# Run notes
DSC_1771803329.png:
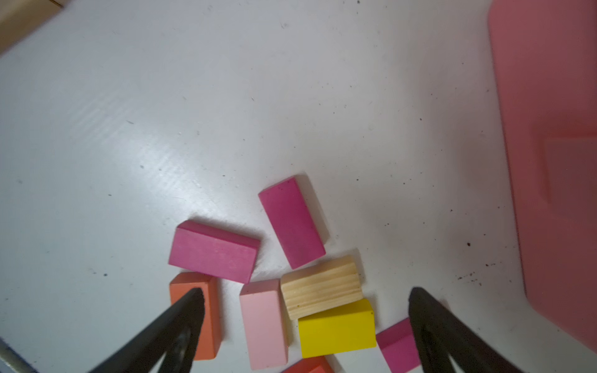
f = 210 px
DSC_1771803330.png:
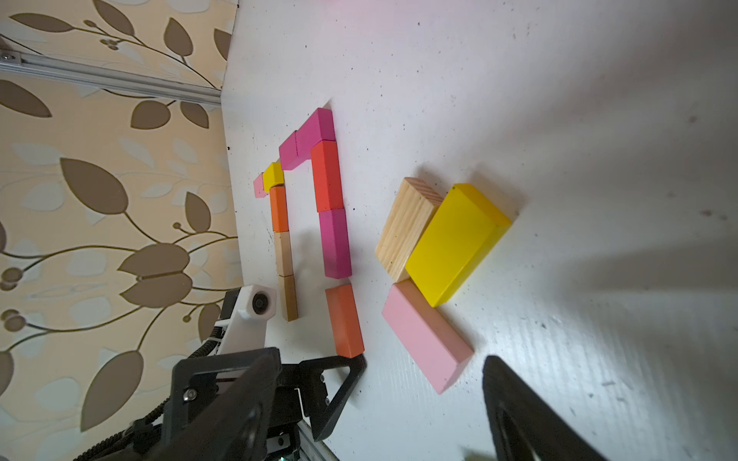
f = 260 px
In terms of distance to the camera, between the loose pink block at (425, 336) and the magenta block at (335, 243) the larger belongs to the magenta block.
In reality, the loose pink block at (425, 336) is 3.1 centimeters wide.
